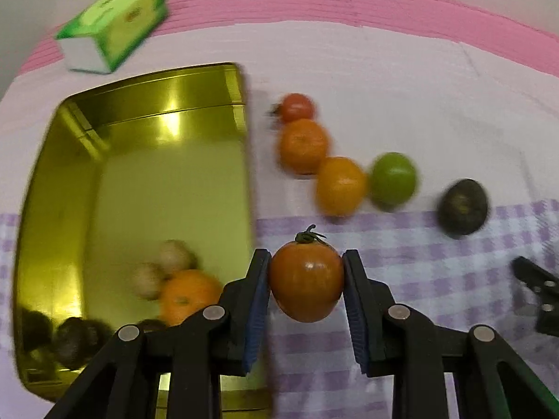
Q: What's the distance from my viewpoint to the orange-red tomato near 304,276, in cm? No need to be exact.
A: Roughly 10 cm
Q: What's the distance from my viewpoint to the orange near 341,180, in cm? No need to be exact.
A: Roughly 18 cm
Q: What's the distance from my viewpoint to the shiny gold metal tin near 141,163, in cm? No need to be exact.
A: Roughly 20 cm
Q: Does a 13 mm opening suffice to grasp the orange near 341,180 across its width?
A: No
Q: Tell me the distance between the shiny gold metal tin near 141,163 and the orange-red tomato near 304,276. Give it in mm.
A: Roughly 177 mm
